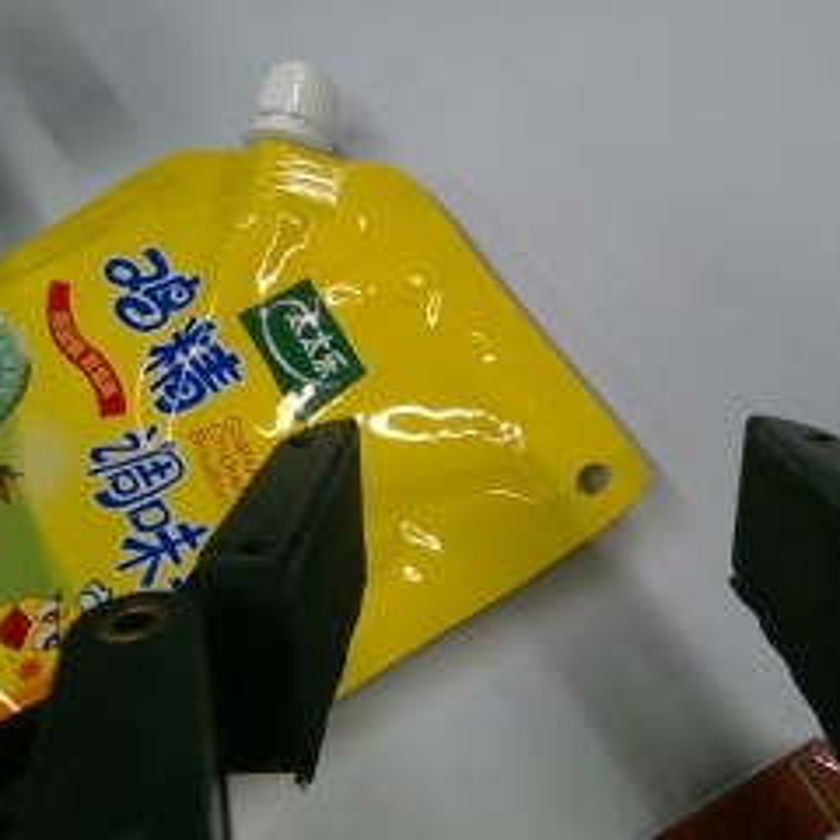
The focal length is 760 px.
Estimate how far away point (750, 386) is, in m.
0.158
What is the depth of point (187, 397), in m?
0.175
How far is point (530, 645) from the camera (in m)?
0.146
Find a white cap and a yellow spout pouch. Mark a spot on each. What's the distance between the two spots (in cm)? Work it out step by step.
White cap: at (299, 106), depth: about 18.5 cm
Yellow spout pouch: at (8, 446), depth: about 17.0 cm
Offset in the image plane: about 10.3 cm
Depth offset = 18.5 - 17.0 = 1.5 cm
Distance = sqrt(offset in the image plane^2 + depth offset^2) = sqrt(10.3^2 + 1.5^2) = 10.4 cm
